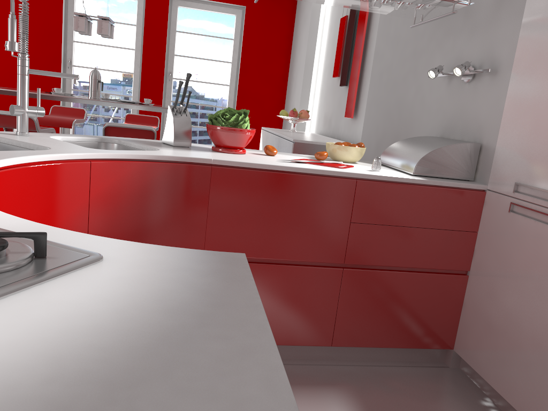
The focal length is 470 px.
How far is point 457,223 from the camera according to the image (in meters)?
2.09

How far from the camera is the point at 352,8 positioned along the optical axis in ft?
7.65

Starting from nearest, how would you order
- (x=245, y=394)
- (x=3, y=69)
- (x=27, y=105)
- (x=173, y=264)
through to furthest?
1. (x=245, y=394)
2. (x=173, y=264)
3. (x=27, y=105)
4. (x=3, y=69)

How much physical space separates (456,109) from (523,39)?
19.4 inches

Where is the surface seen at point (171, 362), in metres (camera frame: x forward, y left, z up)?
(0.40, 0.09, -0.13)

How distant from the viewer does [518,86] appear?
6.35 feet

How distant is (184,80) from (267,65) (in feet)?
3.82

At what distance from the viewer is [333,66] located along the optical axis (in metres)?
5.26

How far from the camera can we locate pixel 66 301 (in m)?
0.49

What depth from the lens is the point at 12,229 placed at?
69 cm

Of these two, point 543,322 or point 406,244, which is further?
point 406,244

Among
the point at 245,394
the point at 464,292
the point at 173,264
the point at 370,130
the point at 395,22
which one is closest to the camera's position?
the point at 245,394

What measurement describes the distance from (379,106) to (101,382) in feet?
10.6

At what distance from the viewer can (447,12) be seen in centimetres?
218

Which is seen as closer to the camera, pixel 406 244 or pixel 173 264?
pixel 173 264

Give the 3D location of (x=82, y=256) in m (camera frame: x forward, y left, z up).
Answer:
(0.60, 0.24, -0.06)

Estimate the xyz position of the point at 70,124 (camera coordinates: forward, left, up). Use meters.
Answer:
(5.06, 2.17, 0.86)

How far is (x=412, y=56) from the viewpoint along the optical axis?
289 cm

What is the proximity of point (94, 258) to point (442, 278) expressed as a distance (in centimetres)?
185

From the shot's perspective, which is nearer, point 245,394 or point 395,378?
point 245,394

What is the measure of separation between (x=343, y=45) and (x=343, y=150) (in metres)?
2.87

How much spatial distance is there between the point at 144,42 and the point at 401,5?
15.9 ft

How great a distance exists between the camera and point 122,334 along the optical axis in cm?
43
